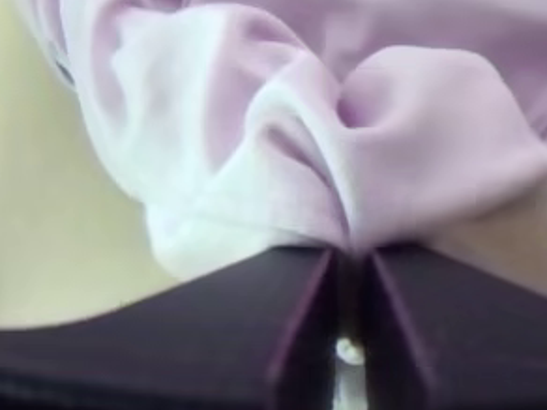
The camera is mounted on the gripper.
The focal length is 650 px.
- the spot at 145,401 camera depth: 1.6 inches.
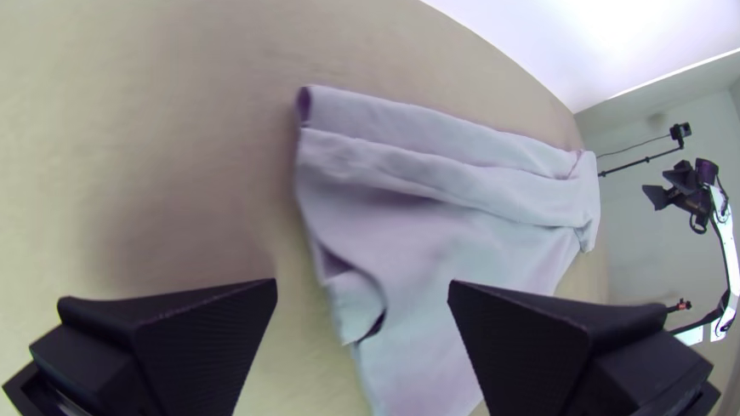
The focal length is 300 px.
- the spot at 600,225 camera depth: 26.0 inches.
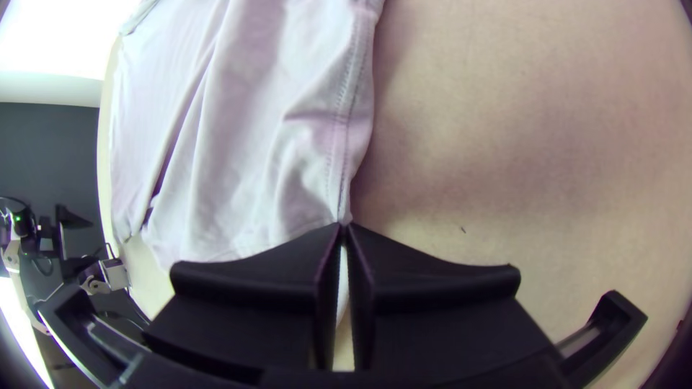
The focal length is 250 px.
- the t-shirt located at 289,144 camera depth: 5.1 inches.
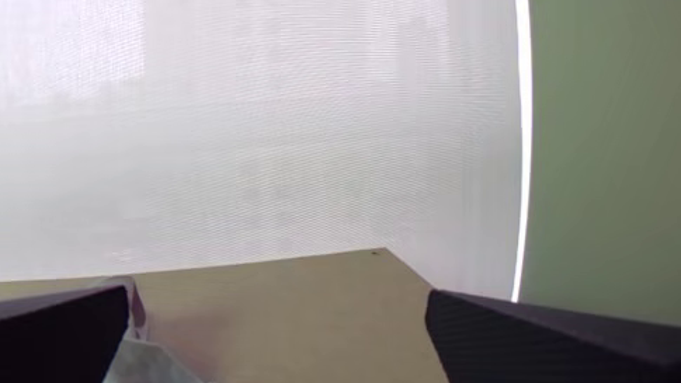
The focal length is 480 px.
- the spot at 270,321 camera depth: 16.4 inches.
